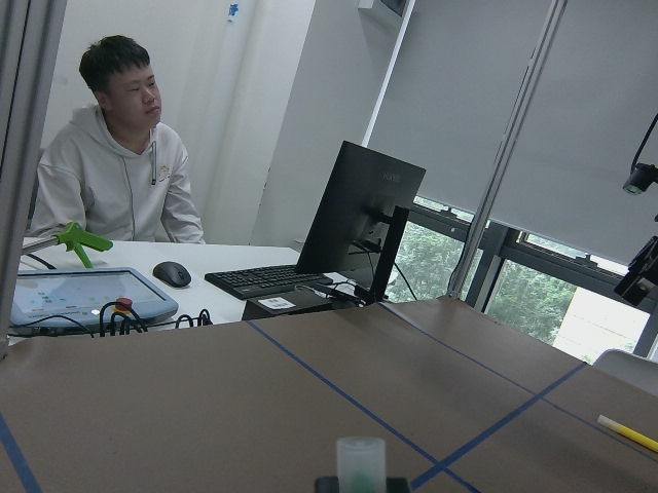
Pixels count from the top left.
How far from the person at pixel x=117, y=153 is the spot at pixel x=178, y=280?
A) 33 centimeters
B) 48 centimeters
B)
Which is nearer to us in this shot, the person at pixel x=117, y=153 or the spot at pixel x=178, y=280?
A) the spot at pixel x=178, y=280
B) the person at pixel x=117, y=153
A)
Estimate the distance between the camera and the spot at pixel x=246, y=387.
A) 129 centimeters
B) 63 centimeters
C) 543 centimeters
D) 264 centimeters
B)
